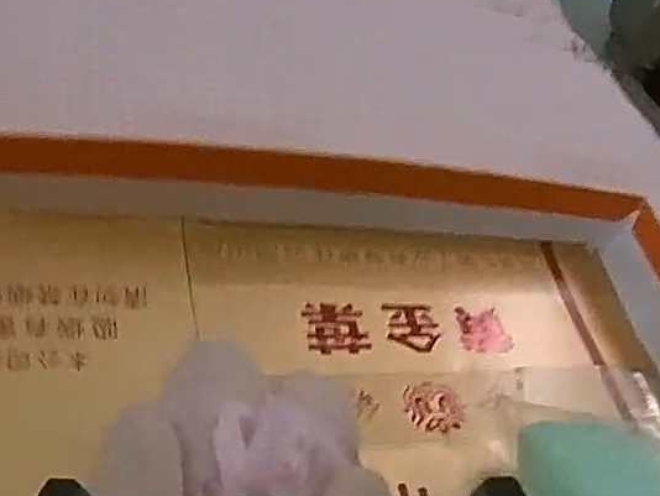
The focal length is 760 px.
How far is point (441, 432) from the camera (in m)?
0.225
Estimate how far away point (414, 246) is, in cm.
27.6
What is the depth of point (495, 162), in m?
0.340
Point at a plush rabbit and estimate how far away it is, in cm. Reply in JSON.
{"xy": [223, 438], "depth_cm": 16.4}
